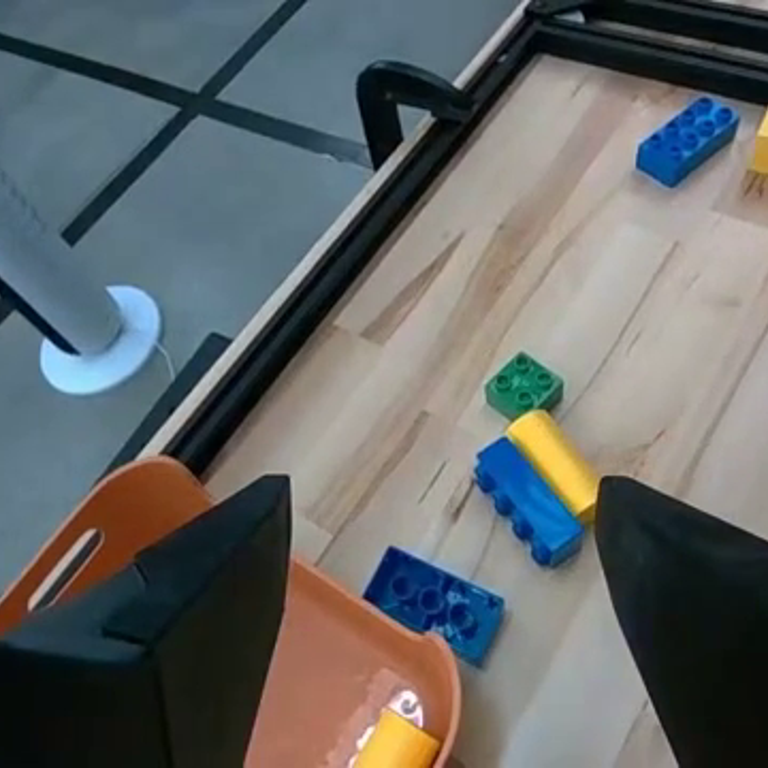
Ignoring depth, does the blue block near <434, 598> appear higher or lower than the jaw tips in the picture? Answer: lower
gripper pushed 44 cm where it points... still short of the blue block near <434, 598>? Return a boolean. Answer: false
